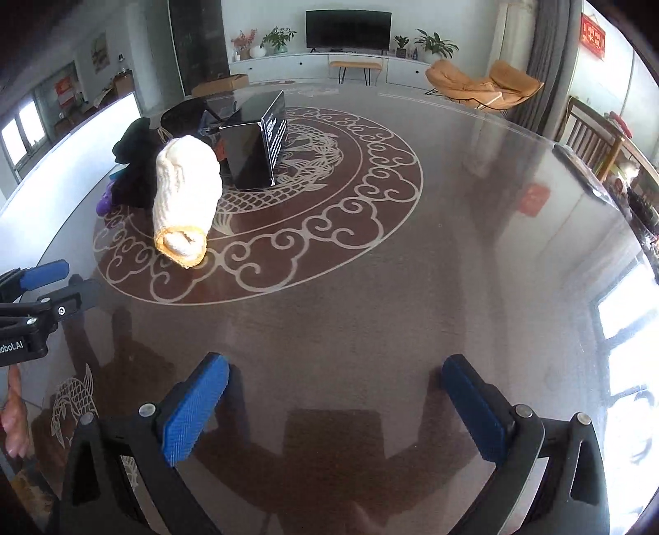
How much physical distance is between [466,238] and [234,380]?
0.168 metres

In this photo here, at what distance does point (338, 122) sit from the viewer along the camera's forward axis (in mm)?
268

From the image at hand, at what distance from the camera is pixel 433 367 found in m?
0.112

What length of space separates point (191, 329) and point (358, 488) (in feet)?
0.378

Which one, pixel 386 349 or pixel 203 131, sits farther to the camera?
pixel 203 131

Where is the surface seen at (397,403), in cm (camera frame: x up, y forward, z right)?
(-5.5, 10.3, 2.9)

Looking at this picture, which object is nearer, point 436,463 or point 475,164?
point 436,463

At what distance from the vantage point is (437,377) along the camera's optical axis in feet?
0.358

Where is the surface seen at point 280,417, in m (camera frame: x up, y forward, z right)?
(-0.059, 0.100, -0.024)

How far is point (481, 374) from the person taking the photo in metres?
0.108

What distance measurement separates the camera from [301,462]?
88mm

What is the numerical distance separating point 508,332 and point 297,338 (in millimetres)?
119

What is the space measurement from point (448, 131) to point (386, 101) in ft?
0.427

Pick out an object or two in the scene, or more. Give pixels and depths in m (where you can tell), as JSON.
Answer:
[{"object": "table", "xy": [453, 256], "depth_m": 0.150}, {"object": "wooden chair", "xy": [594, 135]}, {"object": "cream knitted hat", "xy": [185, 201], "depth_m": 0.131}, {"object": "black box", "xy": [255, 148], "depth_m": 0.154}]

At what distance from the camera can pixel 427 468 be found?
0.085m

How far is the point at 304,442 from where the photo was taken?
0.094 m

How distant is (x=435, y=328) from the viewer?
123mm
